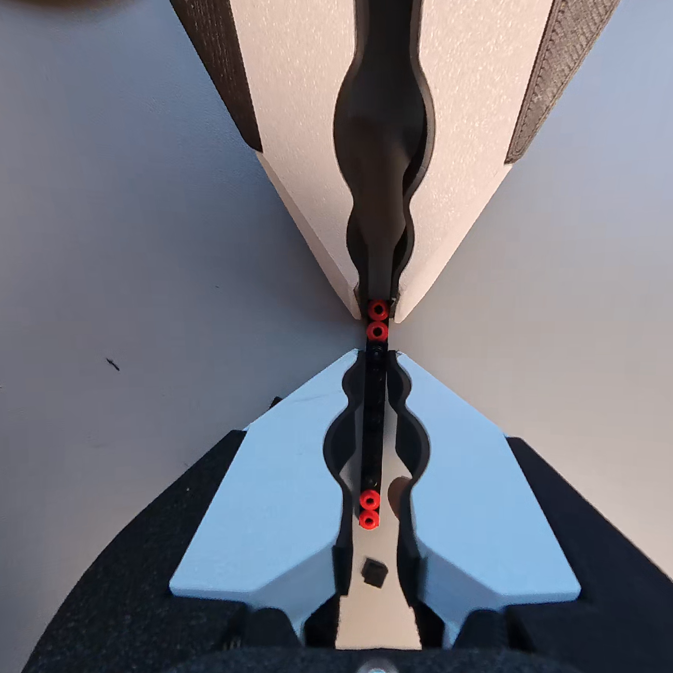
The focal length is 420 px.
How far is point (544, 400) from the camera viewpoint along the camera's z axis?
15.2 centimetres

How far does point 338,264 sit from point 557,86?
2.67 inches

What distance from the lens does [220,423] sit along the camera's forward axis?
166mm

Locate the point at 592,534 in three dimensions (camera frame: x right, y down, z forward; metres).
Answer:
(0.045, 0.035, 0.064)

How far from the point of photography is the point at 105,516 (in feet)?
0.56

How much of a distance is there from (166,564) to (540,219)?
157 millimetres

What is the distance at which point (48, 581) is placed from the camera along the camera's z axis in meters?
0.17

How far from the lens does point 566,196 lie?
0.501 ft

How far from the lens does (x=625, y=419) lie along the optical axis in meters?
0.15

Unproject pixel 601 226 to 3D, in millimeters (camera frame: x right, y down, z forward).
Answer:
(99, -39, 151)

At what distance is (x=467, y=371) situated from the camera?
0.511ft

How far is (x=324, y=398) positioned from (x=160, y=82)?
0.436ft

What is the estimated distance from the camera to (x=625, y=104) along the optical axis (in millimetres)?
151

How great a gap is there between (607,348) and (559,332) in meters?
0.02

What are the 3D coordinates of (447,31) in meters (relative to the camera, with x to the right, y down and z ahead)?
(0.023, -0.060, 0.092)

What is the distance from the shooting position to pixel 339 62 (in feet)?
0.32
